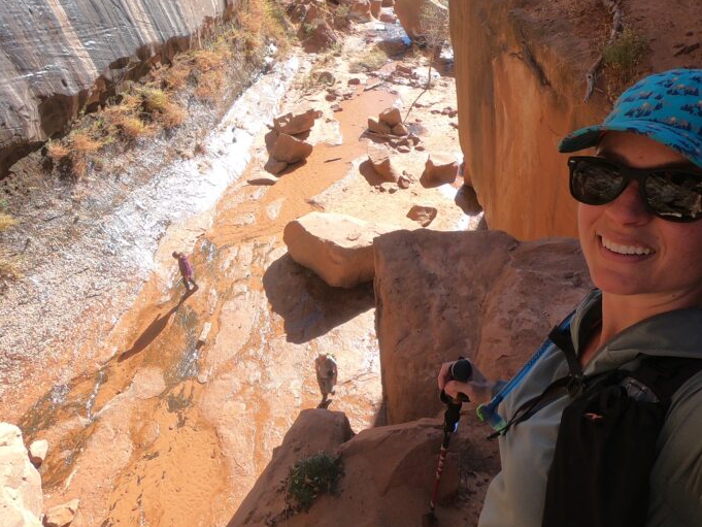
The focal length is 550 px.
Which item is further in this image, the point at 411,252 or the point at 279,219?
the point at 279,219

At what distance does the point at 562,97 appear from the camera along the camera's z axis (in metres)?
4.65

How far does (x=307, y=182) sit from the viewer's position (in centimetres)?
1116

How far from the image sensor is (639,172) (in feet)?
3.29

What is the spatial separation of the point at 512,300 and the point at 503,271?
47 centimetres

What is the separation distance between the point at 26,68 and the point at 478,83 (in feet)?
22.4

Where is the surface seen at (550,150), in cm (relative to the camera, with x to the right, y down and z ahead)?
(189, -107, 508)

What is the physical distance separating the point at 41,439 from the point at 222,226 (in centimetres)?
454

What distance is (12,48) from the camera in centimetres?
835

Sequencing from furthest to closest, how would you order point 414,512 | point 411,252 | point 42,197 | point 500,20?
point 42,197
point 500,20
point 411,252
point 414,512

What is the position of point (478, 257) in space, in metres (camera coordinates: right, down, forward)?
(0.96, -0.05, 4.07)

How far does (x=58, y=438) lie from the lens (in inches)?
266

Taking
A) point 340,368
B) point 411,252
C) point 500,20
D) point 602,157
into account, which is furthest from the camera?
point 340,368

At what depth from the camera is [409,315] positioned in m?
3.98

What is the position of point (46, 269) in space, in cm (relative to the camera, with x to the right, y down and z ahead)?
(-443, 8, 828)

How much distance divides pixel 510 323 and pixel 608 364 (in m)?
2.30

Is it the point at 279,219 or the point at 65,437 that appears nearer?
the point at 65,437

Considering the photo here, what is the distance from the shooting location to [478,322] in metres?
3.69

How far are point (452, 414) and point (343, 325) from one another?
228 inches

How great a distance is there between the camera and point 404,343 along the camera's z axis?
12.8 feet

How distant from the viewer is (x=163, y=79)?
11.3 metres

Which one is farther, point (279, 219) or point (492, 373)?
point (279, 219)

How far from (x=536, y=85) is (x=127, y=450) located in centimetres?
602
